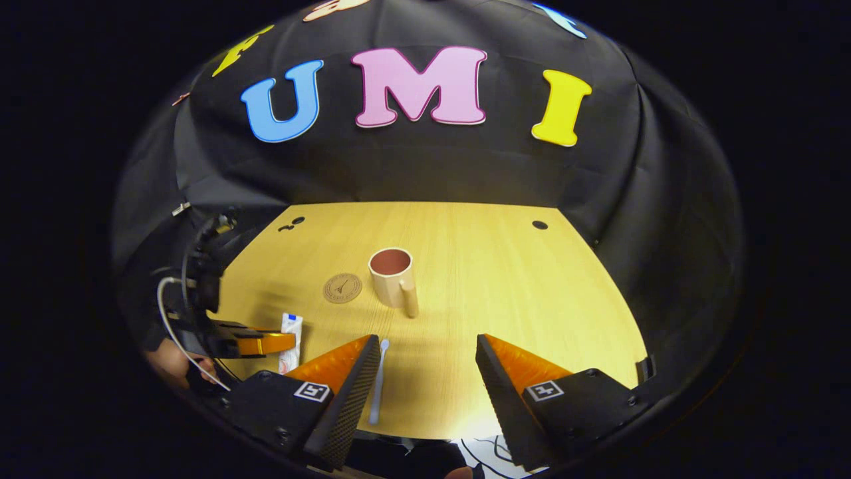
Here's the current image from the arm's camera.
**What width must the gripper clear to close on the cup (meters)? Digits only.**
0.066

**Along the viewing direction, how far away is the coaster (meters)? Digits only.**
0.397

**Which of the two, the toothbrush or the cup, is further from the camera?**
cup

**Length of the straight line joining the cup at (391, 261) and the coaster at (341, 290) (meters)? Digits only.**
0.131

